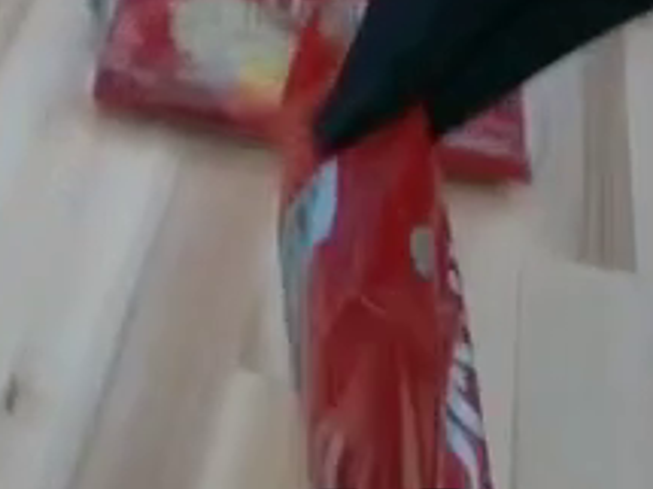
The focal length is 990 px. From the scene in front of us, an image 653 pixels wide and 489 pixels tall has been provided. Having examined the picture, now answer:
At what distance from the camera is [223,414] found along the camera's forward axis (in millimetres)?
286

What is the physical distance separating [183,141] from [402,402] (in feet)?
0.878

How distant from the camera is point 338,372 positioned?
0.382 feet

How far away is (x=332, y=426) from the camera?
0.111 metres

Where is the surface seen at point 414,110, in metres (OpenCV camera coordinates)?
(0.014, -0.021, 0.165)

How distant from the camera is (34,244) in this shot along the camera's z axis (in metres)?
0.317

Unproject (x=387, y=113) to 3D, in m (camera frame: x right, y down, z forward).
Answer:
(0.010, -0.021, 0.162)

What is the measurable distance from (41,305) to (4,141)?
0.248 feet

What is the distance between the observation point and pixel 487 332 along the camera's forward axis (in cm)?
32.9

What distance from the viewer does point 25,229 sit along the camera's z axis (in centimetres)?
32.0

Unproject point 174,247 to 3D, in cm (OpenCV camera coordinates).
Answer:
(-5.1, 0.1, 32.8)

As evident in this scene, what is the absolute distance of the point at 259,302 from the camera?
1.046 feet

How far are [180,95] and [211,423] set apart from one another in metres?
0.136

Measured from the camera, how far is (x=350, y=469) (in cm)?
10.4

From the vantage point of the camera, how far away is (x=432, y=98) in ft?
0.554

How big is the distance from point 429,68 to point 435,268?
0.152 feet

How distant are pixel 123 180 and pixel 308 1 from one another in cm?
12.9

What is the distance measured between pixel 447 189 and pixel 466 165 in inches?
0.47
